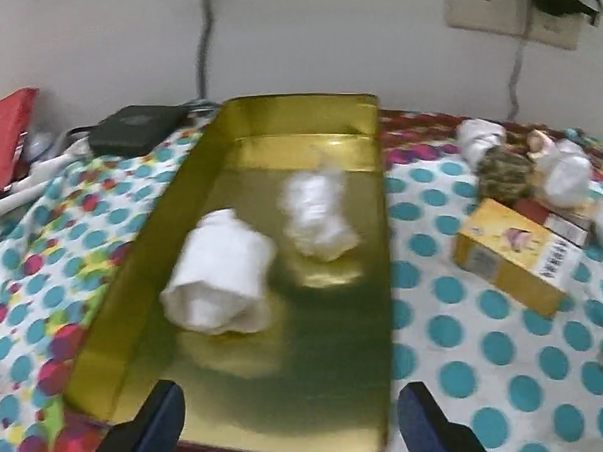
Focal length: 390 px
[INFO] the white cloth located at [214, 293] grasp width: 5.2 cm
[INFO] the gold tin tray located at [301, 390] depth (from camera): 20.7 cm
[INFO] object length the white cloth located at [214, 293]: 7.4 cm
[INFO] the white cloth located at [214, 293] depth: 20.4 cm
